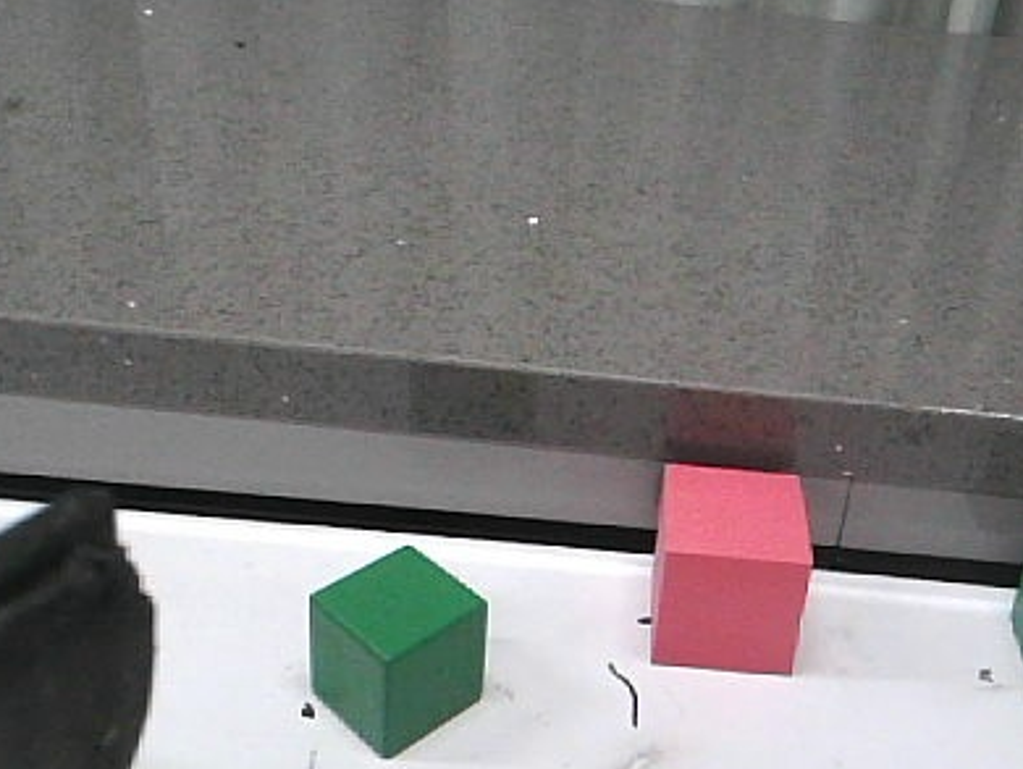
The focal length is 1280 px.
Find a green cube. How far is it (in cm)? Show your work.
Pixel: (394, 628)
Endpoints: (321, 696), (476, 593)
Span in pixels = √((476 - 321)² + (696 - 593)²) = 186 px
True span ≈ 7.1 cm
Depth = focal length × true span / span in pixels = 1280 × 7.1 / 186 = 48.9 cm
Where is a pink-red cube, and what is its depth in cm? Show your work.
Pixel: (733, 544)
Endpoints: (724, 667), (741, 471)
Span in pixels = √((741 - 724)² + (667 - 471)²) = 197 px
True span ≈ 8.1 cm
Depth = focal length × true span / span in pixels = 1280 × 8.1 / 197 = 52.6 cm
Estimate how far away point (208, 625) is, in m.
0.528
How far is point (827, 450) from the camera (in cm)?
56.2
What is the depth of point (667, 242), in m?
0.673
